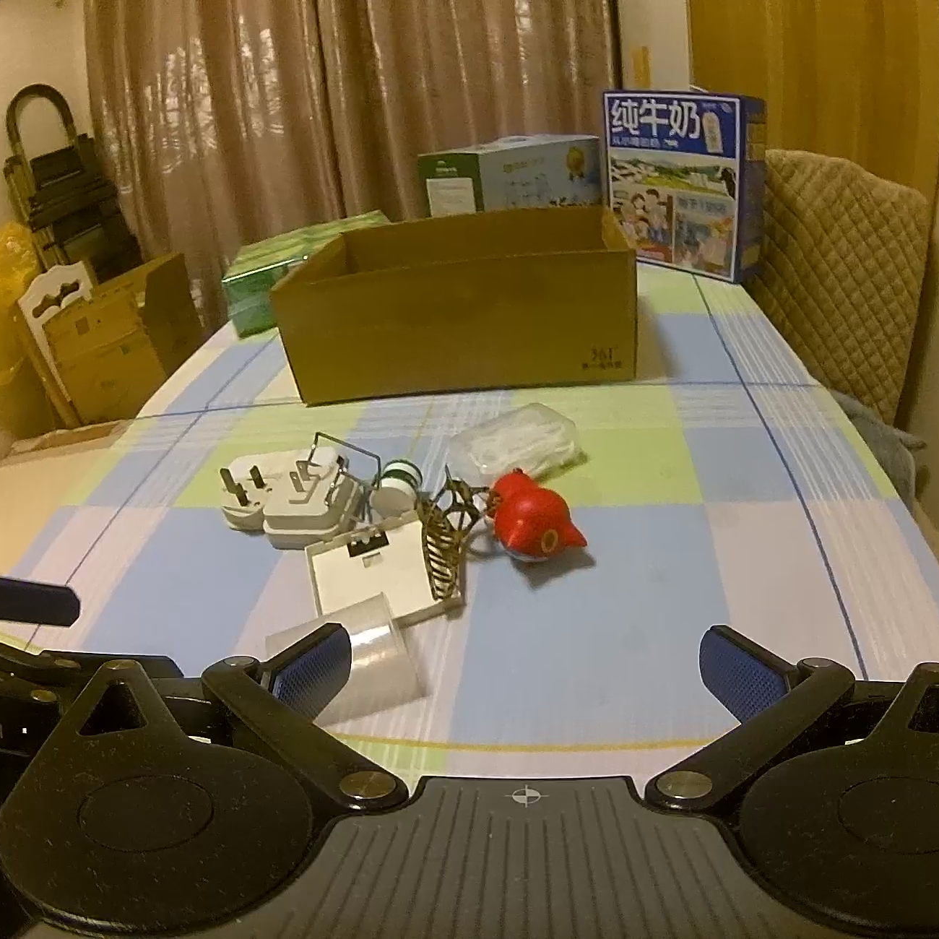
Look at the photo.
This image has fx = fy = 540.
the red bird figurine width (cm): 5
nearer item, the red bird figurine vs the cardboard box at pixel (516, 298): red bird figurine
